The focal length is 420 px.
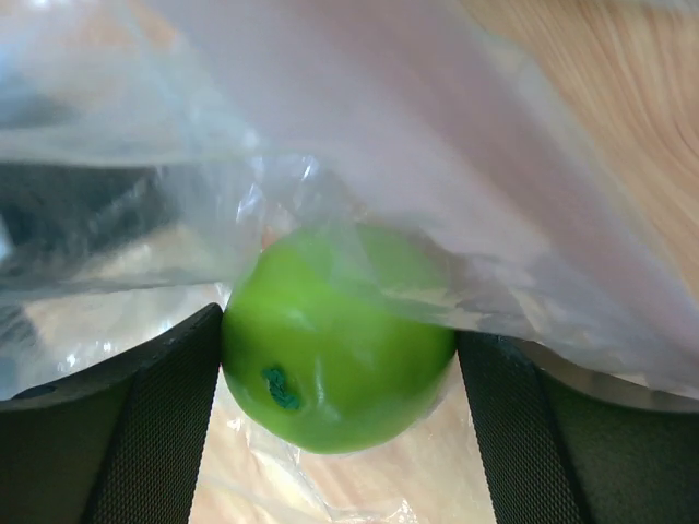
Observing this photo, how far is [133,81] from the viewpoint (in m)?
0.229

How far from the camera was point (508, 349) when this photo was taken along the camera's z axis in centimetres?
10.4

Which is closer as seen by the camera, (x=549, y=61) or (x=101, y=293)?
(x=549, y=61)

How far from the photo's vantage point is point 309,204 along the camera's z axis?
0.641 ft

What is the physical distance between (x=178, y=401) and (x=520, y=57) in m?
0.171

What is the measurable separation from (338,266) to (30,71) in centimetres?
25.1

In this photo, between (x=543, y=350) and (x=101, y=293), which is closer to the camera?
(x=543, y=350)

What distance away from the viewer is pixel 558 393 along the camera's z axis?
0.080 metres

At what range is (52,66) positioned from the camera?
0.799ft

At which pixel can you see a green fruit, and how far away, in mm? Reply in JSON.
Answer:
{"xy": [333, 355], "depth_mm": 110}

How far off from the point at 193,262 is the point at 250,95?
8.8cm

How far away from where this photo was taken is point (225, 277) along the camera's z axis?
211 millimetres

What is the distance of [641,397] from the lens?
7.1 centimetres

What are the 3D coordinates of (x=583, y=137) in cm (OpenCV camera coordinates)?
(9.2, -4.7, 16.1)

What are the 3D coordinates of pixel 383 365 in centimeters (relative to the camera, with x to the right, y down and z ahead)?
(1.0, 2.7, 11.0)

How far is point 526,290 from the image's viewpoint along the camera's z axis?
16.7 centimetres

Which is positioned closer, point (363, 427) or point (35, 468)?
point (35, 468)

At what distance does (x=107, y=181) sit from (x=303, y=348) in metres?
0.181
